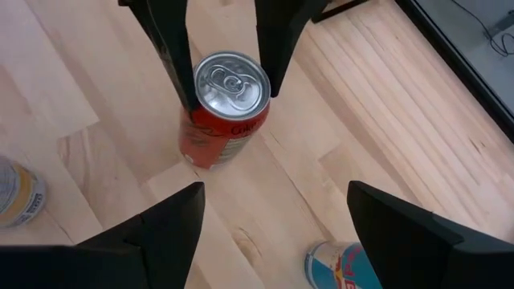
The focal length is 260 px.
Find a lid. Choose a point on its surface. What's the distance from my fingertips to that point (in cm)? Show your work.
Where the fingertips would meet: pixel (279, 190), depth: about 10.9 cm
Lid: pixel (230, 79), depth: about 18.0 cm
Forward = object depth - fingertip depth = 18.0 - 10.9 = 7.1 cm
Right of the fingertips: about -2.7 cm
Down from the fingertips: about -6.5 cm
Total distance = sqrt(forward^2 + right^2 + down^2) = sqrt(7.1^2 + (-2.7)^2 + (-6.5)^2) = 10.0 cm
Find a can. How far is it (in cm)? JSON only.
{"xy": [220, 125], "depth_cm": 17.5}
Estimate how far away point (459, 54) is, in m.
0.448
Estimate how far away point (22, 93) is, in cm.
25.2
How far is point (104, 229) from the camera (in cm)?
23.6
